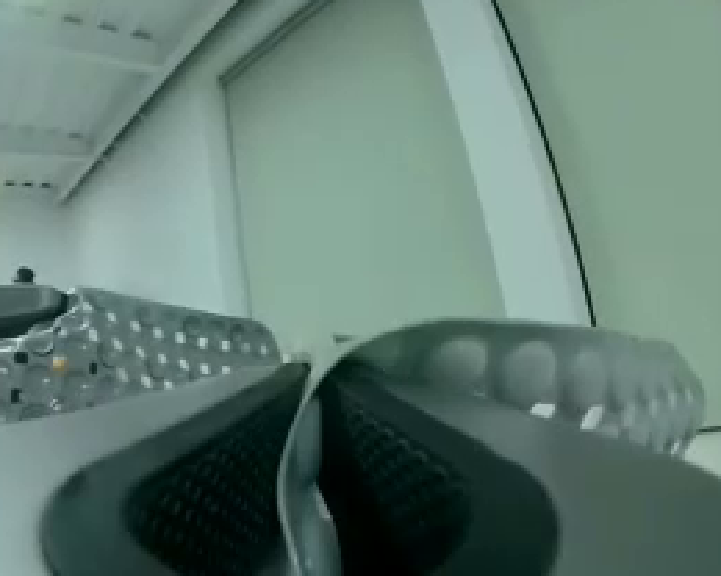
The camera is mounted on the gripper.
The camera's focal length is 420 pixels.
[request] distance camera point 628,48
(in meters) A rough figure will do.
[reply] Approximately 1.04 m.
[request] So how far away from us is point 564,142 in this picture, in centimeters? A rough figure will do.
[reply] Approximately 124 cm.
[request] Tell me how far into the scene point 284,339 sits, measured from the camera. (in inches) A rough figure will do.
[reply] Approximately 89 in.
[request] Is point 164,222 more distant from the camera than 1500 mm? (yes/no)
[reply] Yes.
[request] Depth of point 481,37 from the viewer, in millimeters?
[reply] Approximately 1225 mm.
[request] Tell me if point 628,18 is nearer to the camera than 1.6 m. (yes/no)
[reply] Yes.
